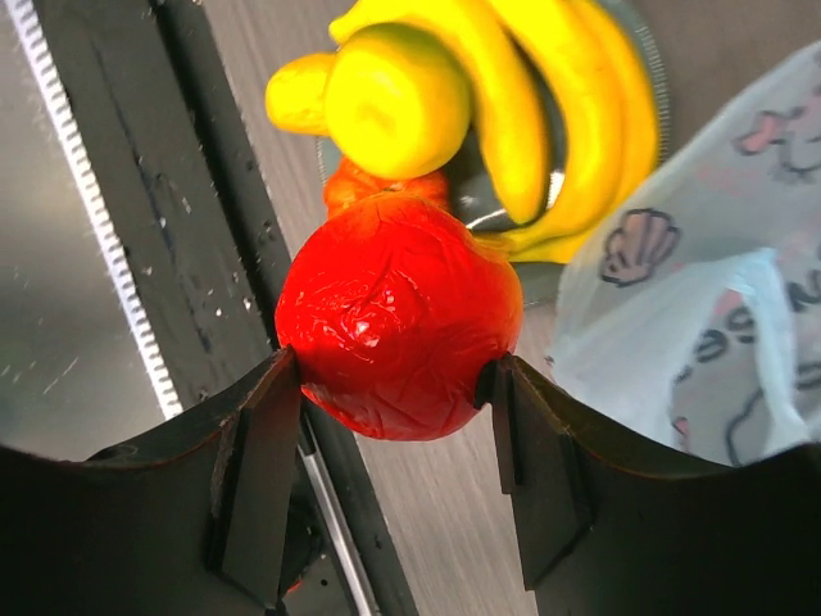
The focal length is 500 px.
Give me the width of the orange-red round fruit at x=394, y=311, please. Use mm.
61 mm
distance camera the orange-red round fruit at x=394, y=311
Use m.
0.129 m
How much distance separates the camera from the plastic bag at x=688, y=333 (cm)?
23.5 cm
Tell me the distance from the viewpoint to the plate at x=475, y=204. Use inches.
12.2 in
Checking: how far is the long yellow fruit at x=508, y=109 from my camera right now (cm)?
25.5 cm
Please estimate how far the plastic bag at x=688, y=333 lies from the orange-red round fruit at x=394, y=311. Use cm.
17.2 cm
